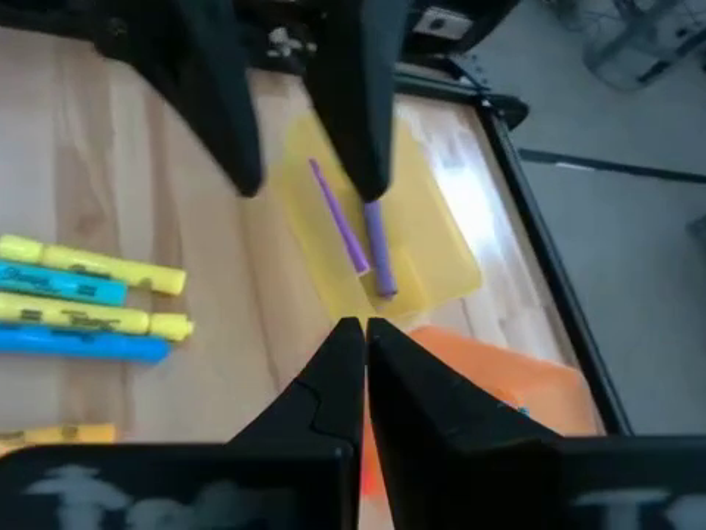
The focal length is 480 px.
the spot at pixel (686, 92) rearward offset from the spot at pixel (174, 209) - 3.376 metres
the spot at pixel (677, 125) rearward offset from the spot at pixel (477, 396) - 3.307 metres
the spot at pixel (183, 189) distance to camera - 0.390 metres
